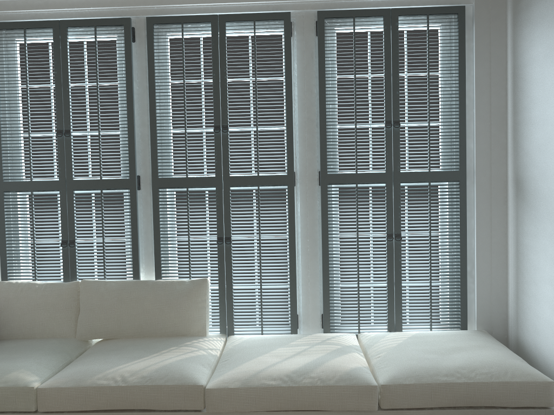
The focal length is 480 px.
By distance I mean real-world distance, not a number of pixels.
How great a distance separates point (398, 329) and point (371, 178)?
3.04 ft

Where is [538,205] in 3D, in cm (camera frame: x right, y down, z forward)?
(135, -1, 248)

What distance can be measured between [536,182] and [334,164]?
110 cm

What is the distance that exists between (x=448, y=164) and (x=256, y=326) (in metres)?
1.53

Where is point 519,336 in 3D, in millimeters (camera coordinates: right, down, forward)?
(1378, 733, 2724)

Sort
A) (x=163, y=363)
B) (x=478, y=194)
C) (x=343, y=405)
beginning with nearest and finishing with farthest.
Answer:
(x=343, y=405) → (x=163, y=363) → (x=478, y=194)

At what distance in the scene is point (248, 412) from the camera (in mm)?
2180

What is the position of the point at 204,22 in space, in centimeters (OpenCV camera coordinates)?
(-43, -110, 286)

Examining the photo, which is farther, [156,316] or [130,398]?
[156,316]

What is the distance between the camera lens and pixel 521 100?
8.67ft

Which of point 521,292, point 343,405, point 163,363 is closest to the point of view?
point 343,405

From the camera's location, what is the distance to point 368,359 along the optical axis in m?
2.52

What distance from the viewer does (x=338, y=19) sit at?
290 cm

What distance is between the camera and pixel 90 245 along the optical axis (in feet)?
9.62

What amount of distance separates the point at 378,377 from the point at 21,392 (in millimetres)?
1649

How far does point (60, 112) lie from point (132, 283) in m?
1.12

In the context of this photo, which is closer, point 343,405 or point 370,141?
point 343,405

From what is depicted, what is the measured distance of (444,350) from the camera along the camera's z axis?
8.08 feet

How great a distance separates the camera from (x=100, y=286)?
9.40ft

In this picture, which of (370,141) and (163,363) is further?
(370,141)

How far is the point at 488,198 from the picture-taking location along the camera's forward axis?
287 centimetres

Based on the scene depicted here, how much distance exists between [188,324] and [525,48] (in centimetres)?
241

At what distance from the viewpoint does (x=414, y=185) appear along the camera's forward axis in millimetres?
2865
